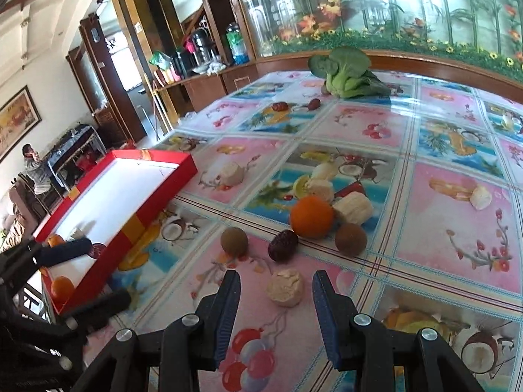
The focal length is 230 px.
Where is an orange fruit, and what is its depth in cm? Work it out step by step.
Pixel: (311, 217)
Edges: (290, 212), (333, 220)
Span in pixels = √((333 - 290)² + (220 - 212)²) = 44 px
Actual span ≈ 3.2 cm
Depth = focal length · actual span / span in pixels = 230 · 3.2 / 44 = 16.7 cm
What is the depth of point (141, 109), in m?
3.433
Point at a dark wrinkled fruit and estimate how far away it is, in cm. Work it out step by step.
Pixel: (281, 249)
Edges: (273, 260), (294, 232)
Span in pixels = √((294 - 273)² + (260 - 232)²) = 35 px
Actual span ≈ 2.6 cm
Depth = focal length · actual span / span in pixels = 230 · 2.6 / 35 = 17.1 cm
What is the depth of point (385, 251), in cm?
15.8
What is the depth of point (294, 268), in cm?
16.7
